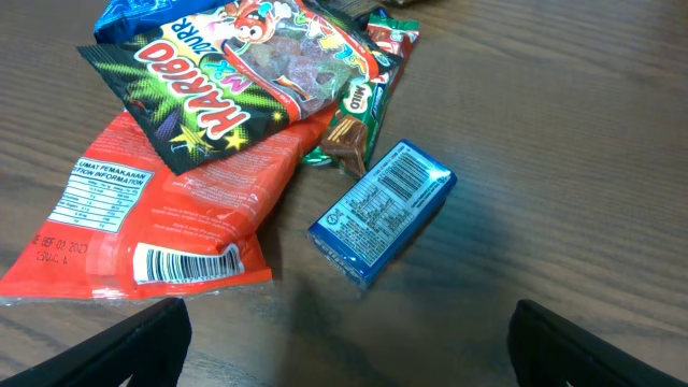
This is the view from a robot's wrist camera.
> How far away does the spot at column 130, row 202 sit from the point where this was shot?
Estimated at 14.7 cm.
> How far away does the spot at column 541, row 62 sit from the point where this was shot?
Estimated at 26.3 cm.
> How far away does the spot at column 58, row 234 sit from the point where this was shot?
Estimated at 14.1 cm.
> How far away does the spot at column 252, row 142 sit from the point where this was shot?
Estimated at 18.0 cm.
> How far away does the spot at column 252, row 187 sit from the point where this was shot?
Estimated at 16.3 cm.
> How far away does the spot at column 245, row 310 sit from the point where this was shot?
Estimated at 17.2 cm.
